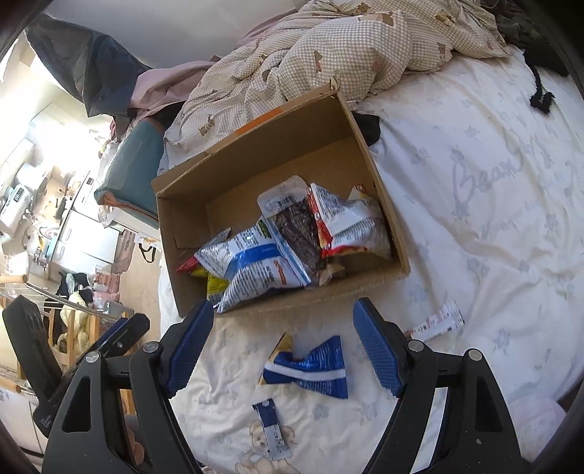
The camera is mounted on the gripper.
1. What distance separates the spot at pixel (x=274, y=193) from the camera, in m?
roughly 0.306 metres
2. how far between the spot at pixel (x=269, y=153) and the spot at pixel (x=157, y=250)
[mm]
roughly 1379 millimetres
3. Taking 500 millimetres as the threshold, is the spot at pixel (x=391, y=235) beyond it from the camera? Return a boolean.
false
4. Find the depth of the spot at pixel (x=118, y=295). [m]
roughly 1.804 metres
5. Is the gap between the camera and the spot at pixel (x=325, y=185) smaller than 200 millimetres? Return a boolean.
false
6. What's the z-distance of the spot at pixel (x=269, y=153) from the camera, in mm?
roughly 274 millimetres
